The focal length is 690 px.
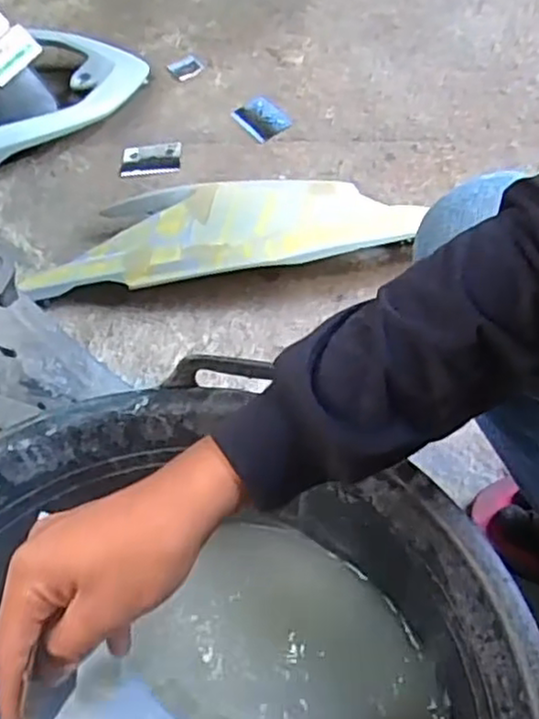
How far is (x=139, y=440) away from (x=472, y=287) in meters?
0.290

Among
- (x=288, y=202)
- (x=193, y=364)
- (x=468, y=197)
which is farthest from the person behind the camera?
(x=288, y=202)

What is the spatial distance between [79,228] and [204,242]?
214 millimetres

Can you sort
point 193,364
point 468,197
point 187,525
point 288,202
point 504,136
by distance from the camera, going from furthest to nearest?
point 504,136 > point 288,202 > point 193,364 > point 468,197 > point 187,525

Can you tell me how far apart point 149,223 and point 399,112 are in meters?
0.421

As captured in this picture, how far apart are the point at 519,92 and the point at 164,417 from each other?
806mm

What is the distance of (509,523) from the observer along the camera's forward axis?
671 millimetres

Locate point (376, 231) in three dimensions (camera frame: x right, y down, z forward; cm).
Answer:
(13.0, -15.5, 82.0)

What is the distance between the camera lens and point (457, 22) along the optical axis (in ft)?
3.661

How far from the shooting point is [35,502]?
531 mm

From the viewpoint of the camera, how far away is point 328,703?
0.515 meters

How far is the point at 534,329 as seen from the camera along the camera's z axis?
347 mm

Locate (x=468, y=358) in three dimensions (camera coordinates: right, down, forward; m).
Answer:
(0.102, -0.001, 0.346)

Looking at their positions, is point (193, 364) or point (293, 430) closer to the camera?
point (293, 430)

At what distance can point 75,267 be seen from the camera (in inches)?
34.82

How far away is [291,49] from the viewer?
44.05 inches

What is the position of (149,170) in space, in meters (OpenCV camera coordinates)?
(-0.171, -0.273, 1.014)

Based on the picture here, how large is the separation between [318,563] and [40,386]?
31.2 centimetres

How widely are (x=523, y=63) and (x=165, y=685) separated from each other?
39.20 inches

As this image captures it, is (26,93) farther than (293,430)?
Yes

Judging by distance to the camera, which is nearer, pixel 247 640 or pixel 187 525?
pixel 187 525

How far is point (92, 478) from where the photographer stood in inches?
21.45

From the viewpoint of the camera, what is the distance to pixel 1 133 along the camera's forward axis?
986 mm
